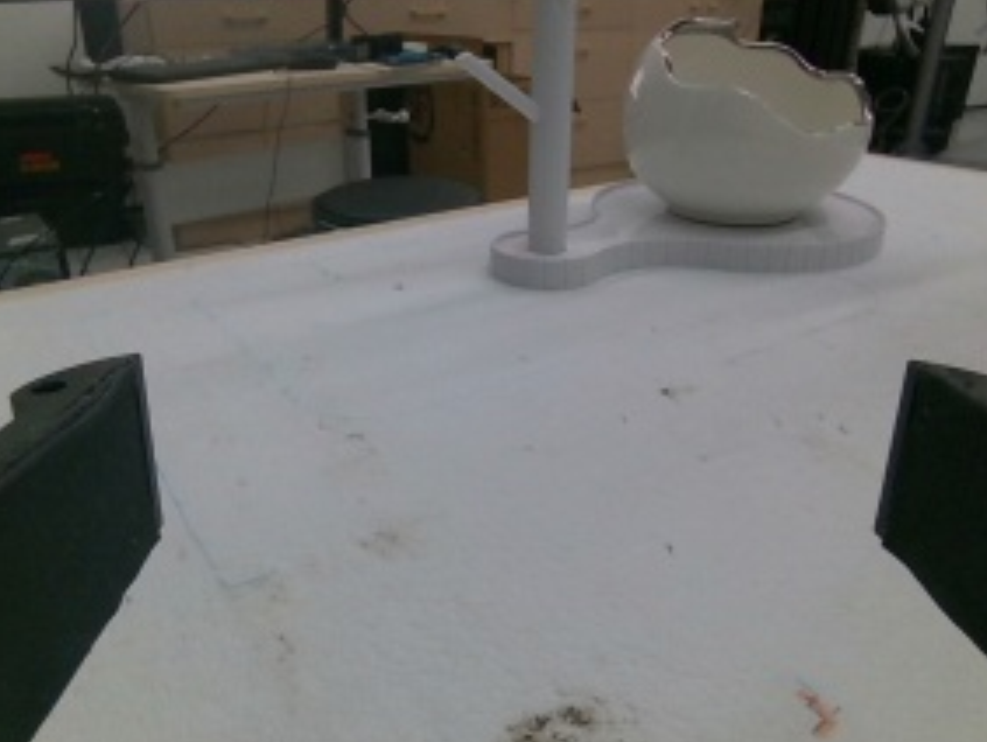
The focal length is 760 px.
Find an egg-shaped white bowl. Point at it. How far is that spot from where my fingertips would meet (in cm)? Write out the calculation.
Where the fingertips would meet: at (506, 397), depth ≈ 11.4 cm
Egg-shaped white bowl: at (747, 124), depth ≈ 38.4 cm
Ahead = object depth − fingertip depth = 38.4 − 11.4 = 27.0 cm
Right of the fingertips ≈ 14.5 cm
Down from the fingertips ≈ -12.0 cm
Straight-line distance = √(ahead² + right² + down²) = √(27.0² + 14.5² + (-12.0)²) = 32.9 cm
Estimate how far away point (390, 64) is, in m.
1.599
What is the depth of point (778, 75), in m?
0.469
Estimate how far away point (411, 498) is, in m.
0.227
